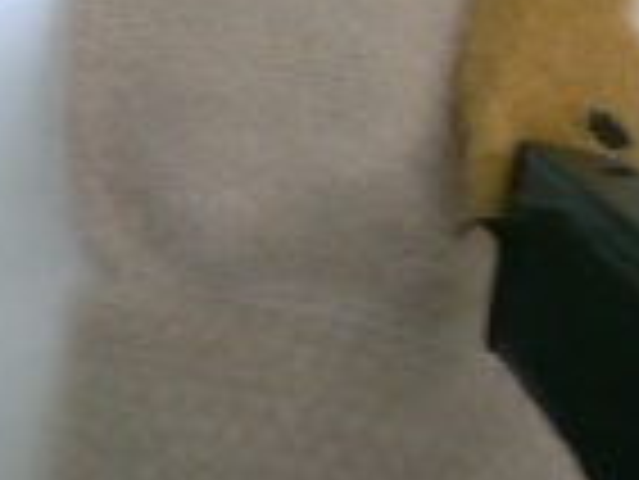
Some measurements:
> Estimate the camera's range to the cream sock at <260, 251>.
Approx. 4.7 in
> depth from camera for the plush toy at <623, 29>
Approx. 4.4 in
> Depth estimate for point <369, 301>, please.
Approx. 4.8 in
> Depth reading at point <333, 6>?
Approx. 4.8 in
